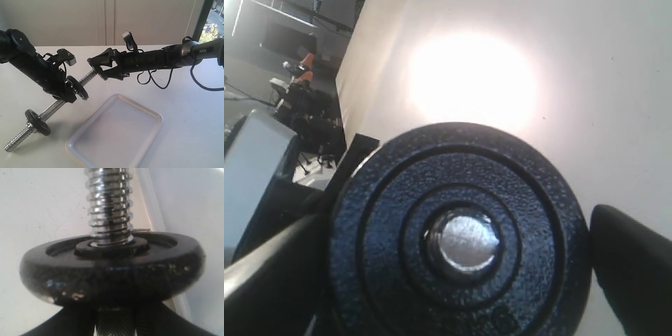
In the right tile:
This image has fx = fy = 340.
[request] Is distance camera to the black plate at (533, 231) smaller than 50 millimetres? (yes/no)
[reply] No.
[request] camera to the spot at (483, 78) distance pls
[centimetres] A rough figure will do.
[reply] 42 centimetres.
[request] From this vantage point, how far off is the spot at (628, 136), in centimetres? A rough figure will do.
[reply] 21 centimetres.
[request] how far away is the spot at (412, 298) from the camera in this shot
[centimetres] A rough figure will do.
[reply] 9 centimetres.
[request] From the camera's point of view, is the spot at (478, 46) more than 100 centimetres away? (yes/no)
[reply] No.
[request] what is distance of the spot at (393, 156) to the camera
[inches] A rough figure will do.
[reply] 4 inches.
